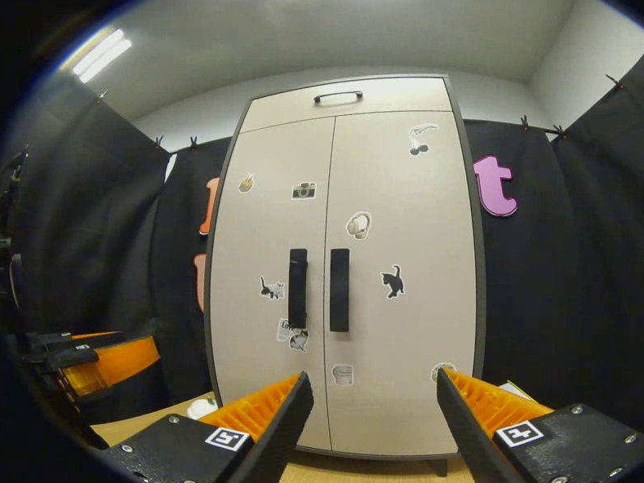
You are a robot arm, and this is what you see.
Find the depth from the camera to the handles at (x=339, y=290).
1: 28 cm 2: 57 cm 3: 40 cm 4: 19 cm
3
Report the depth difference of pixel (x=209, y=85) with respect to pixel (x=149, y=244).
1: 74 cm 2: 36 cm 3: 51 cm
1
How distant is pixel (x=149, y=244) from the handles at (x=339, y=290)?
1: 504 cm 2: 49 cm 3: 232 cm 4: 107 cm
4
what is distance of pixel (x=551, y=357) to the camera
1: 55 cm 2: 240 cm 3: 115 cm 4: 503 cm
1
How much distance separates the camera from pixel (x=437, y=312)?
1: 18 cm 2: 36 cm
2
